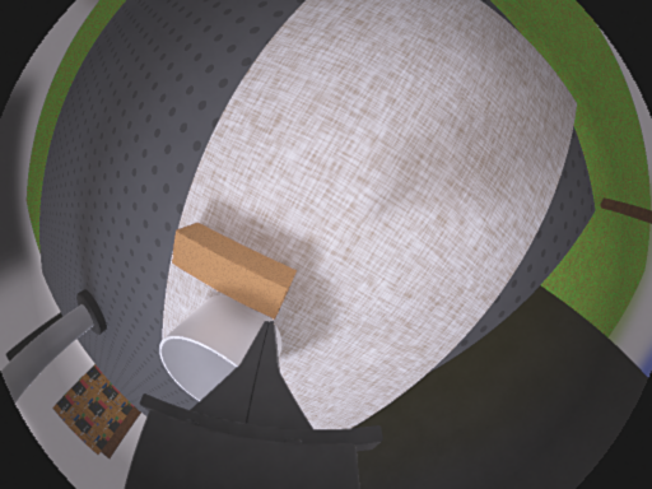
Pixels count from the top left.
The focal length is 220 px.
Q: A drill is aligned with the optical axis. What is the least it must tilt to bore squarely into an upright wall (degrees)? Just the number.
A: 73
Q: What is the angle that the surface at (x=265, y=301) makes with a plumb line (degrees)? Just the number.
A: 90
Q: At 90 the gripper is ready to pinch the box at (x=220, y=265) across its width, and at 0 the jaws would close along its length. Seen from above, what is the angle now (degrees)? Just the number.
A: 25
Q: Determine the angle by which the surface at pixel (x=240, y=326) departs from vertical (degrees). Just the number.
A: 2
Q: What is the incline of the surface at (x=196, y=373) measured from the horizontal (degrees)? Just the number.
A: 88
